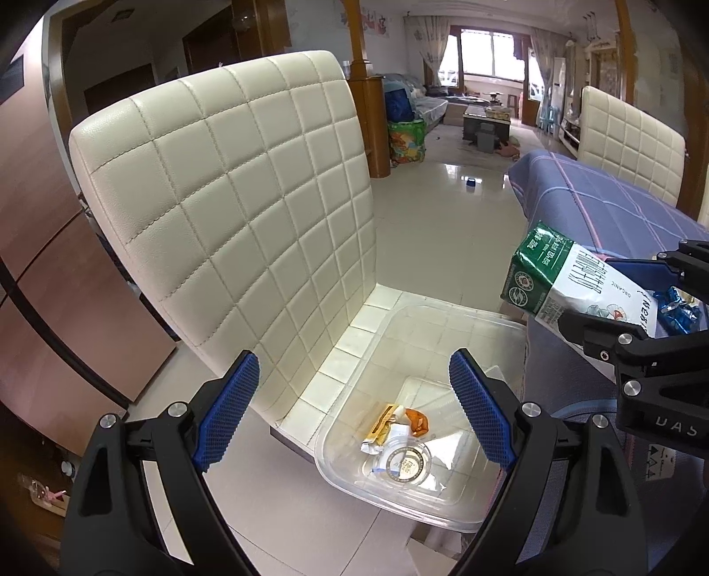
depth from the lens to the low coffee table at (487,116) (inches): 97
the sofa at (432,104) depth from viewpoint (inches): 129
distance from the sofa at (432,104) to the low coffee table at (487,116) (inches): 45
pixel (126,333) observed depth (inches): 34
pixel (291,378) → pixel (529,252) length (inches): 15
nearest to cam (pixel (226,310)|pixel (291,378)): pixel (226,310)
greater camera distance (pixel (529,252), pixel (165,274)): pixel (165,274)
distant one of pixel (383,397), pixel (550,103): pixel (550,103)
